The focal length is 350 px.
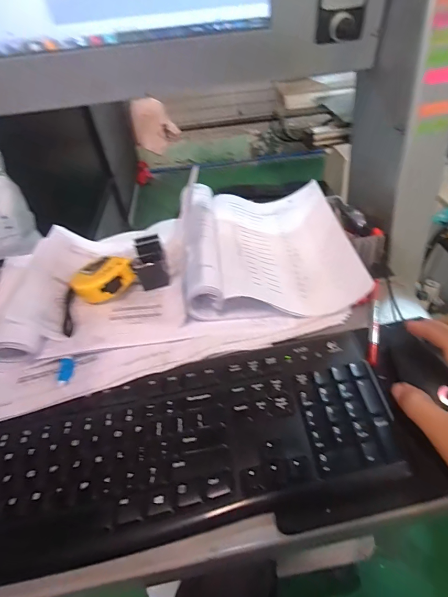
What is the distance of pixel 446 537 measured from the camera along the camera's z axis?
102.8 cm

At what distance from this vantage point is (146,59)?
0.399m

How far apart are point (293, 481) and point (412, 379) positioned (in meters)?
0.149

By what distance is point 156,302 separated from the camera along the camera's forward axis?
0.447 m

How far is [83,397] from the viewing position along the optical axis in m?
0.370

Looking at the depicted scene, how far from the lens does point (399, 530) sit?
1.091 meters

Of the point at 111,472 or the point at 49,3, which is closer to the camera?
the point at 111,472

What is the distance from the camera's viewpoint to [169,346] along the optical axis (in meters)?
0.391

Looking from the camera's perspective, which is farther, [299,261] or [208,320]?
[299,261]

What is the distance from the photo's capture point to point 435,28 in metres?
0.328

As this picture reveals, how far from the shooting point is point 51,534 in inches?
11.74

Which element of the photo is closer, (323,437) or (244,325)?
(323,437)

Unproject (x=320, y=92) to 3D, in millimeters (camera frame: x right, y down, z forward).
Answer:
(583, -1236, 1985)

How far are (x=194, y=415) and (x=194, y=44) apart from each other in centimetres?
41.5

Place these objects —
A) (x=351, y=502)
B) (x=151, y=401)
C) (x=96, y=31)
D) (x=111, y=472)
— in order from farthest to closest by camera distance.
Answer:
(x=96, y=31) > (x=151, y=401) > (x=111, y=472) > (x=351, y=502)

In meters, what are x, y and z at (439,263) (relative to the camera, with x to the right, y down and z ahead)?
(0.919, -0.150, 1.390)

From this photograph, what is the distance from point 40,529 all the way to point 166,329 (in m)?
0.199

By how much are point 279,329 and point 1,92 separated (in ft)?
1.421

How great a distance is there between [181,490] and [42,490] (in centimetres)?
11.7

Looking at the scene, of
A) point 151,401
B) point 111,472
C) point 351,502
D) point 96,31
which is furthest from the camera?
point 96,31

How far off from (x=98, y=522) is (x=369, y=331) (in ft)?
1.029

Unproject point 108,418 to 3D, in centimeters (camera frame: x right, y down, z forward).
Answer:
(-10.7, 11.3, 35.1)

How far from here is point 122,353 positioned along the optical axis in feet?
1.304
